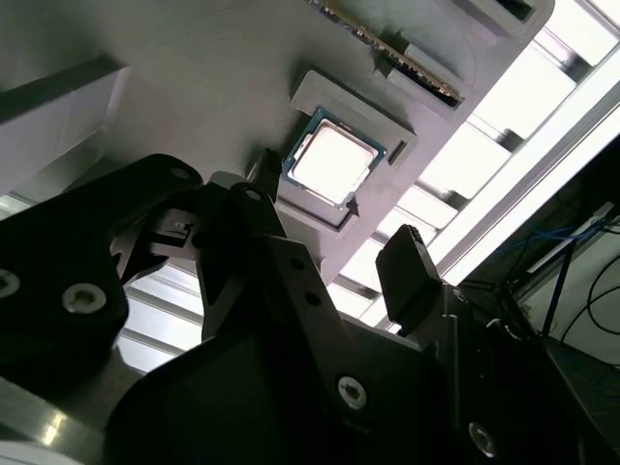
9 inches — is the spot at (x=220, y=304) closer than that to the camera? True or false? true
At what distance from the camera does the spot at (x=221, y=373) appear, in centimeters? 6.5 centimeters
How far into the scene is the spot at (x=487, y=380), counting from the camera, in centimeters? 8.4 centimeters
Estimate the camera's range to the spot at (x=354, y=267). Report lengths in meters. 0.236 meters
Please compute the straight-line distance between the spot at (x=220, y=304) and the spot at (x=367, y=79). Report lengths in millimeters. 119 millimeters
